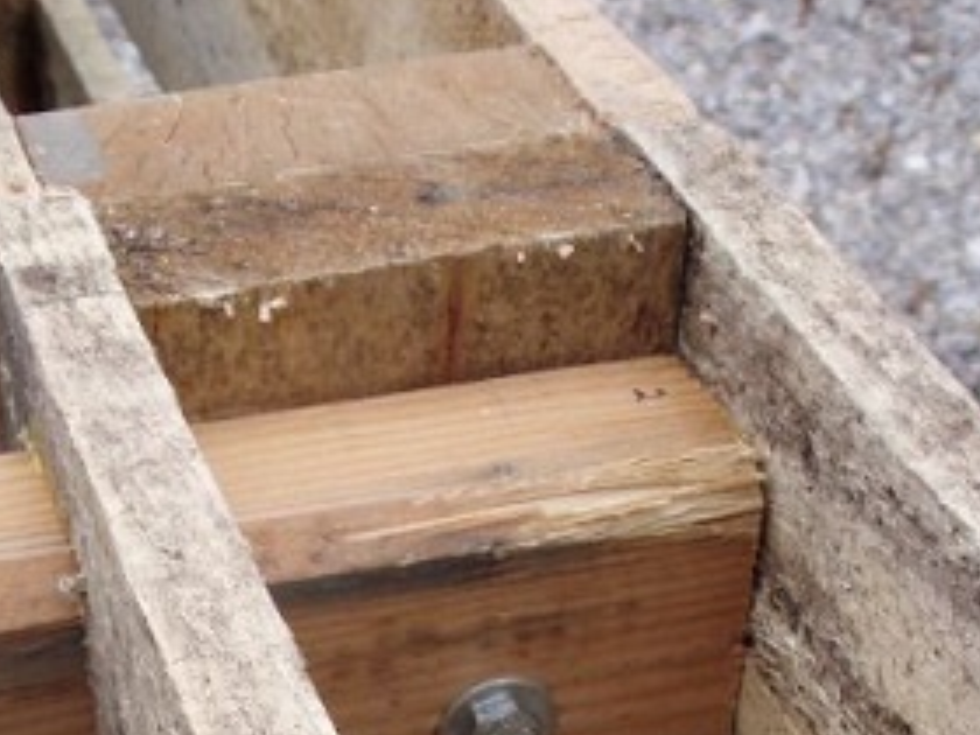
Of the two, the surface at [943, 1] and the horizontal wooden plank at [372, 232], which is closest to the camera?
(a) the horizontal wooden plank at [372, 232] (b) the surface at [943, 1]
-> (a)
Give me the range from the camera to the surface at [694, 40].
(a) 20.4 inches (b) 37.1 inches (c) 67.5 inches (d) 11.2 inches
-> (c)
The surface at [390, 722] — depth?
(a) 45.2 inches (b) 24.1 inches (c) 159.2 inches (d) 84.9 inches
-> (b)
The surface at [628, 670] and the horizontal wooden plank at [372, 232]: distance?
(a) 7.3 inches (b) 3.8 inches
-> (b)
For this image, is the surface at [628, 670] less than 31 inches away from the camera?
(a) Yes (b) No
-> (a)
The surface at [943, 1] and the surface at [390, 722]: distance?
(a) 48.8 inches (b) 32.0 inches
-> (a)
